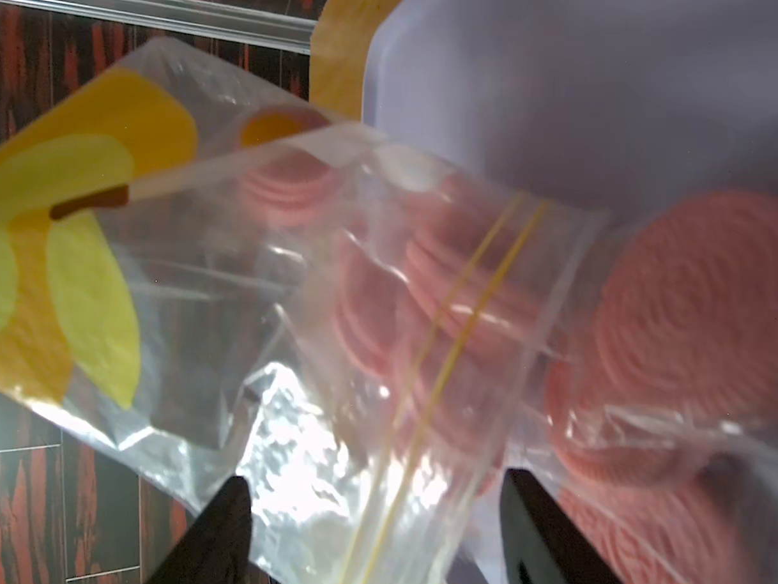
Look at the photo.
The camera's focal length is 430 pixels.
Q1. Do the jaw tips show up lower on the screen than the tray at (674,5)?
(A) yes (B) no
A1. A

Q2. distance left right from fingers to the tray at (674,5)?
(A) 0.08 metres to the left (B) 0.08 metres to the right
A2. B

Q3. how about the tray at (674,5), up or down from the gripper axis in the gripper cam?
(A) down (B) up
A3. B

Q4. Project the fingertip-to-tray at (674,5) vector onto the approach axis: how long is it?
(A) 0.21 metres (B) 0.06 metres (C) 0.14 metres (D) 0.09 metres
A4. B

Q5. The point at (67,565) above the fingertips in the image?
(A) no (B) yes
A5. A

